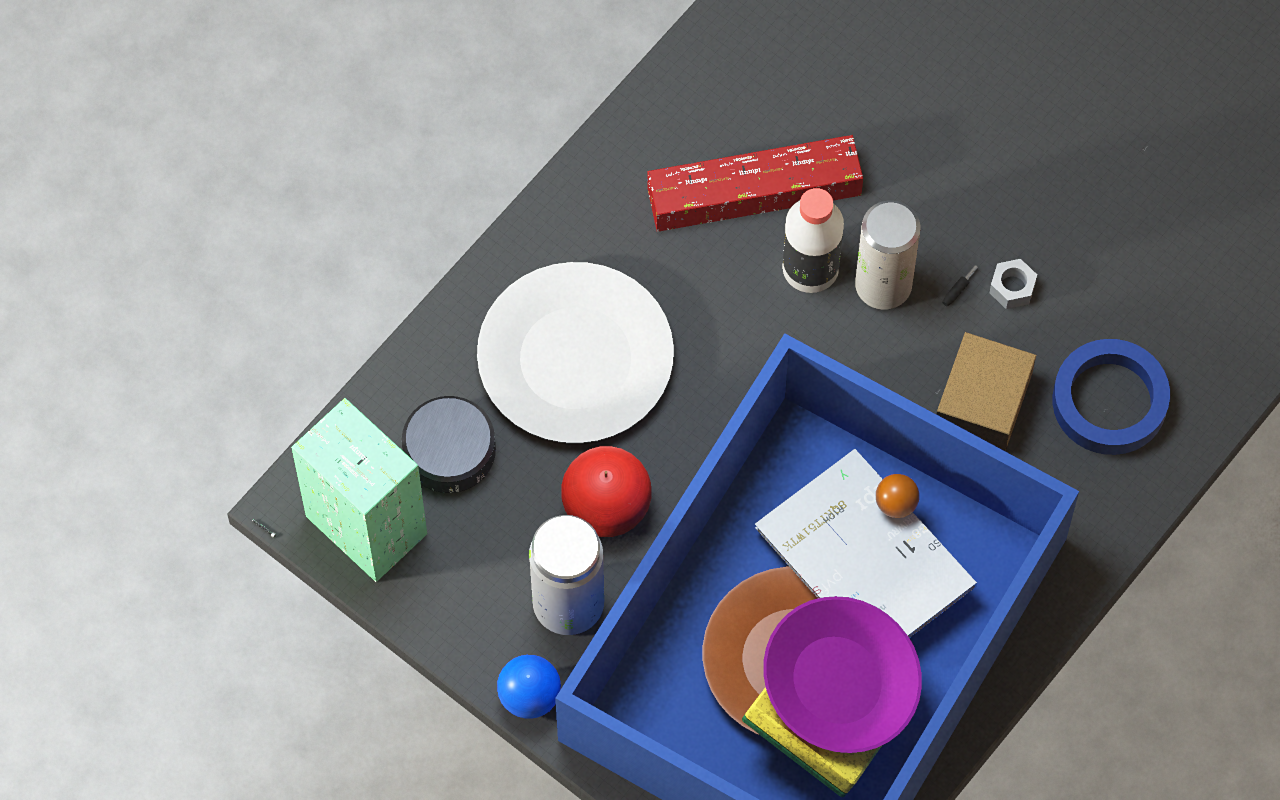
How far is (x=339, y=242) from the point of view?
4.844 metres

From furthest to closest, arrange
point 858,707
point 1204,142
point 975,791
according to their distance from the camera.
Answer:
point 975,791 > point 1204,142 > point 858,707

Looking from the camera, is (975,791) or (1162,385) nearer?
(1162,385)

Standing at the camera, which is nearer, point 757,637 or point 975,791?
point 757,637

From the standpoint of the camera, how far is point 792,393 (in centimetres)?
381.7

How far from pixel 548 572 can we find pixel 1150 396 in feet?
2.010

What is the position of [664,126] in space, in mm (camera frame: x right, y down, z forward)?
(23, -260, 3947)

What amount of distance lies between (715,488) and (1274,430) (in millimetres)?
1206

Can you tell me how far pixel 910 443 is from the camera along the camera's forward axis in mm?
3765

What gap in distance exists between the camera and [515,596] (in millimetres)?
3765

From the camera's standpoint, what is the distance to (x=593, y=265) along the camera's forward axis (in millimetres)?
3871

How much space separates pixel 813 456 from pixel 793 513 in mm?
72

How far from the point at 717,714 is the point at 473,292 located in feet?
1.547

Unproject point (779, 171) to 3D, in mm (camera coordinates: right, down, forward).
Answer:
(130, -214, 3886)

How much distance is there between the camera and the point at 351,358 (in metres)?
4.787

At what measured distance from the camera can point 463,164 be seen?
4.882 metres

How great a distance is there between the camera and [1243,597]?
467.5 centimetres
